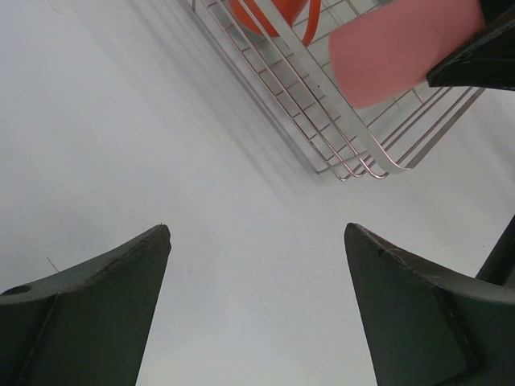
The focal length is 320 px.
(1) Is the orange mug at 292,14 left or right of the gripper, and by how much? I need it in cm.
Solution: 3.6 cm to the right
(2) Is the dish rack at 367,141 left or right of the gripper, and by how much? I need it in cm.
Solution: 9.0 cm to the right
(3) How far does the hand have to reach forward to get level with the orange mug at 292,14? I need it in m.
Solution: 0.269 m
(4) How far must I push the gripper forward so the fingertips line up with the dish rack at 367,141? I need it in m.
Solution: 0.117 m
